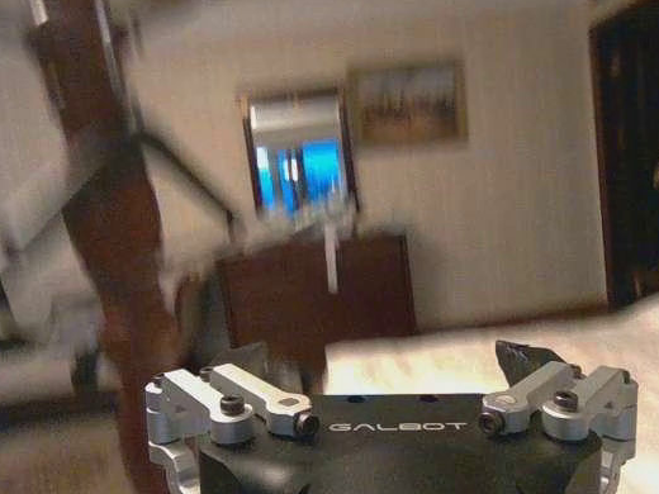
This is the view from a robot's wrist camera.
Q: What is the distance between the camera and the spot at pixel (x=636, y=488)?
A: 3 feet
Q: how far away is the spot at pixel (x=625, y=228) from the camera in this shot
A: 11 feet
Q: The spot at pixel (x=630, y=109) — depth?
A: 11 feet
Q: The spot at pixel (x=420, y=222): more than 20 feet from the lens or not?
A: No
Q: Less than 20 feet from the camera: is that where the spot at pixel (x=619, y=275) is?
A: Yes
